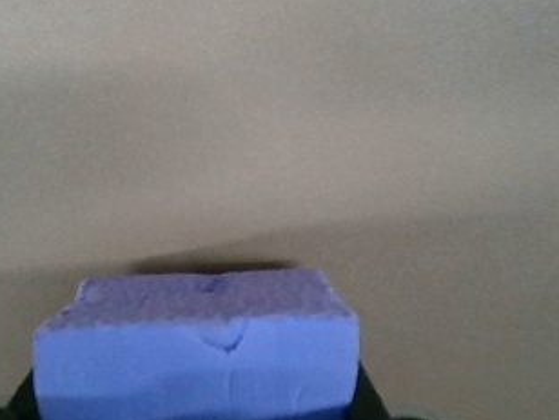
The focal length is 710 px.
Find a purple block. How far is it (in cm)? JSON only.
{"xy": [193, 391], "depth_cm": 12.6}
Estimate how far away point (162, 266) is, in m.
0.184
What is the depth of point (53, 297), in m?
0.184
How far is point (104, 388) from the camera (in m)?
0.125
